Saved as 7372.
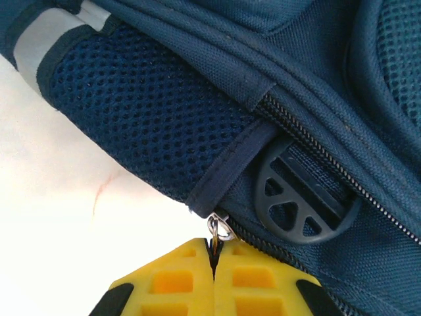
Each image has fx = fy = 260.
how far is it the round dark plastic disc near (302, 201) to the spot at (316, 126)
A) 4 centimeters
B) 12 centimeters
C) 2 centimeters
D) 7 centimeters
C
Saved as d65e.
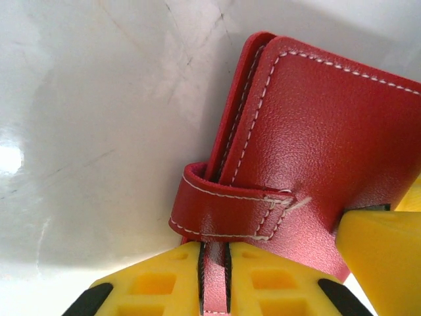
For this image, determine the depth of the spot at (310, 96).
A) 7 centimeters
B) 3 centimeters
A
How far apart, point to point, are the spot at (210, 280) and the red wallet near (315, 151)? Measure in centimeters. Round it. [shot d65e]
6 centimeters
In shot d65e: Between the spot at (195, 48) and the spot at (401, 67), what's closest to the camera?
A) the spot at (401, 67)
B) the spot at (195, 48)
B
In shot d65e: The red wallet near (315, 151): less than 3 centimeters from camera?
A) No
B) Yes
A
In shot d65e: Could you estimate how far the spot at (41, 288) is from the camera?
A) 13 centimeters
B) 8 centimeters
B
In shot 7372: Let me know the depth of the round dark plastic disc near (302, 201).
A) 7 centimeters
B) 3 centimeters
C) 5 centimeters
A
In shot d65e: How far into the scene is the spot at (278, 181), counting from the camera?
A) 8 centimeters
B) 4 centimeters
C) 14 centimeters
A
